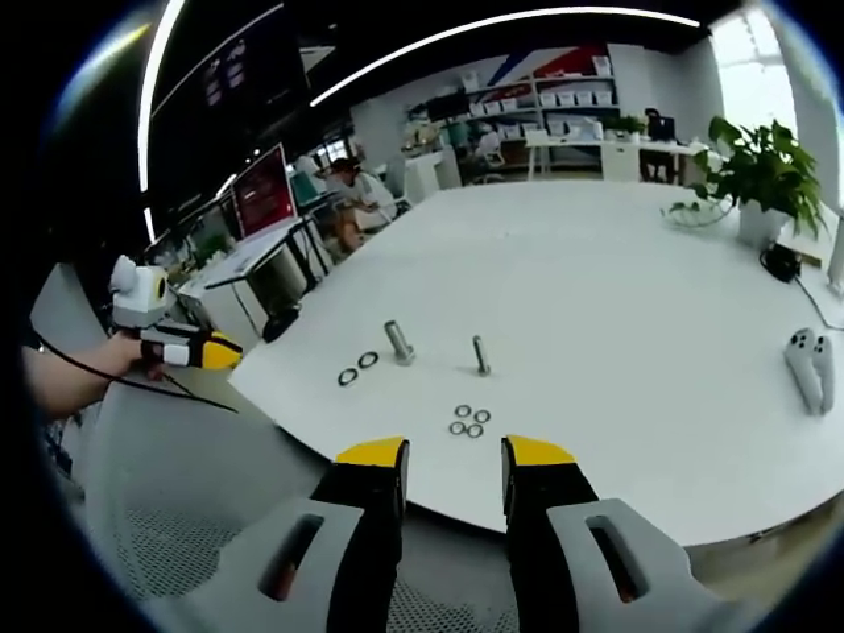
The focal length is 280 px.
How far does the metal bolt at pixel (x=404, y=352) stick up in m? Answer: About 0.064 meters.
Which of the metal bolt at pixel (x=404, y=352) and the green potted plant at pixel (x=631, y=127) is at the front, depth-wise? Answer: The metal bolt.
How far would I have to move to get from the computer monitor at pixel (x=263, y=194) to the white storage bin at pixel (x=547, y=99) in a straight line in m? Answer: About 5.010 meters.
